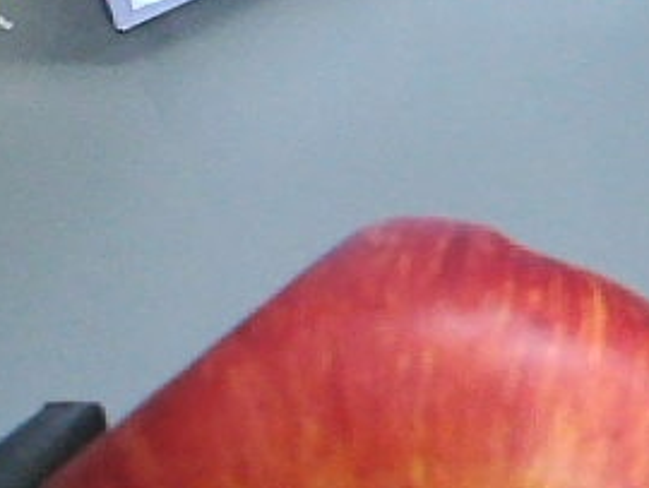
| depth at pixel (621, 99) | 4.3 feet |
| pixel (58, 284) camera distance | 4.2 feet |
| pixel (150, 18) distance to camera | 4.5 feet |
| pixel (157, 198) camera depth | 4.3 feet |
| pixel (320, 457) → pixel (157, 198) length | 4.1 feet |
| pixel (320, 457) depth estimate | 0.3 feet |
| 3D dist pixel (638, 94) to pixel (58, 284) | 2.2 feet |
